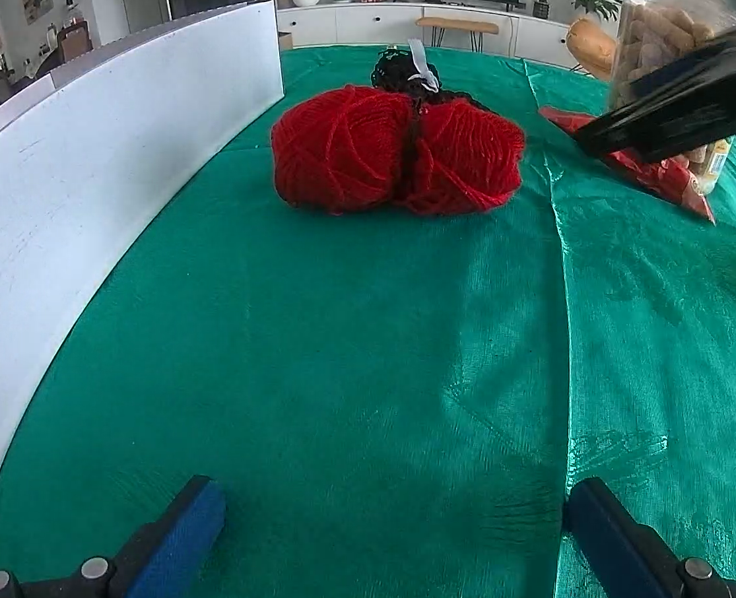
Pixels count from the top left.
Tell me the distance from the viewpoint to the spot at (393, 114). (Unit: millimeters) 163 mm
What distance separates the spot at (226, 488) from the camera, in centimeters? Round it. 11 cm
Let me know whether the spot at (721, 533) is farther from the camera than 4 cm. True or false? true
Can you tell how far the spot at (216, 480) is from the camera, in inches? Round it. 4 in
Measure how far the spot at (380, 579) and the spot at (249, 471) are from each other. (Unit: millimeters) 50 mm
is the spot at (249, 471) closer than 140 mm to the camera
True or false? true
